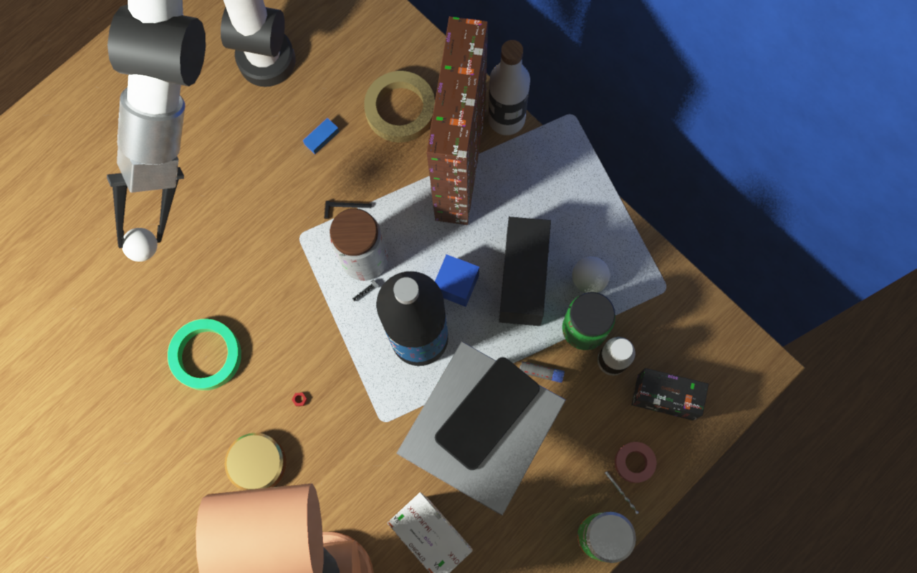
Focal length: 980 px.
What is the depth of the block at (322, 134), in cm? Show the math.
Physical span ≈ 5.5 cm
Edges: (308, 148), (333, 124)
Span in pixels = √((333 − 308)² + (148 − 124)²) = 35 px
Depth = focal length × physical span ÷ span in pixels = 980 × 5.5 ÷ 35 = 154.0 cm
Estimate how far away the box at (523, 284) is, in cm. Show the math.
Physical span ≈ 15.6 cm
Edges: (520, 323), (530, 219)
Span in pixels = √((530 − 520)² + (323 − 219)²) = 104 px
Depth = focal length × physical span ÷ span in pixels = 980 × 15.6 ÷ 104 = 147.0 cm
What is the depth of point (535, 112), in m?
2.182
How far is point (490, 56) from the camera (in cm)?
214.5
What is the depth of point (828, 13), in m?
1.184
